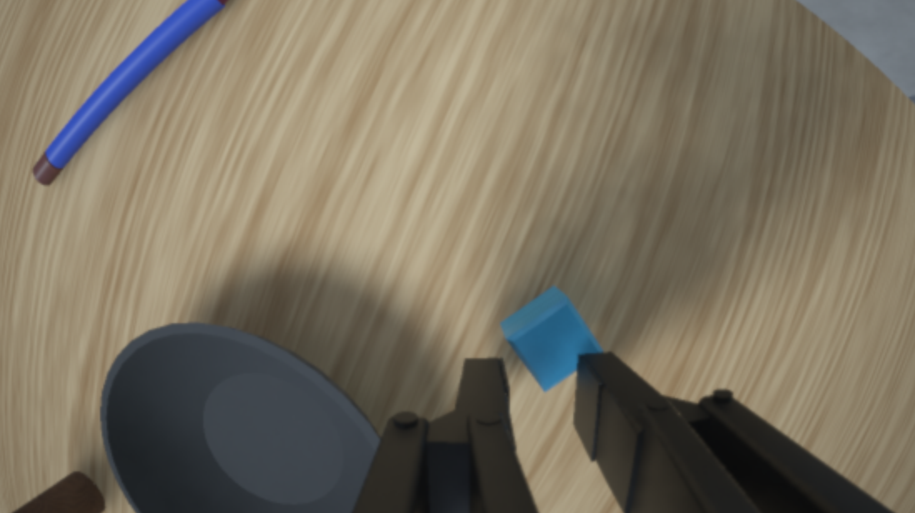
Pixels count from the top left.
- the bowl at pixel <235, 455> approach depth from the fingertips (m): 0.015
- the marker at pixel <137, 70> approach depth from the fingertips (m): 0.012
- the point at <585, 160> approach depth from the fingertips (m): 0.023
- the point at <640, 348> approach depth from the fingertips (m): 0.022
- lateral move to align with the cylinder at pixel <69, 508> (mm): 198 left
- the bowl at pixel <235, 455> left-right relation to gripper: left
